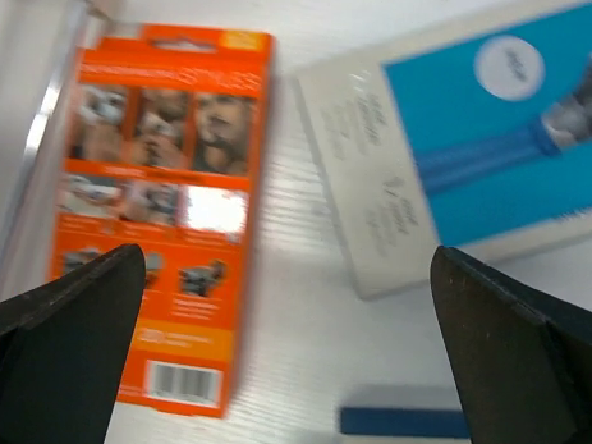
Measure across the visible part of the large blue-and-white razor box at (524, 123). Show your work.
Real size ≈ 10.9 cm
Opposite edges: (491, 11), (560, 244)
Apparent size = √((560 - 491)² + (244 - 11)²) = 243 px
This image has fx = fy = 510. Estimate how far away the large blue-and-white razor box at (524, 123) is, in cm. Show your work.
Distance = focal length · real size / apparent size = 510 · 10.9 / 243 = 22.9 cm
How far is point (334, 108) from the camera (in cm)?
23.3
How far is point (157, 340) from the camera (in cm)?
24.3
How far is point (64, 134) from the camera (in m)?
0.278
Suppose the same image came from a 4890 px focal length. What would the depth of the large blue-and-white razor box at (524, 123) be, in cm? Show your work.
Distance = focal length · real size / apparent size = 4890 · 10.9 / 243 = 219.3 cm
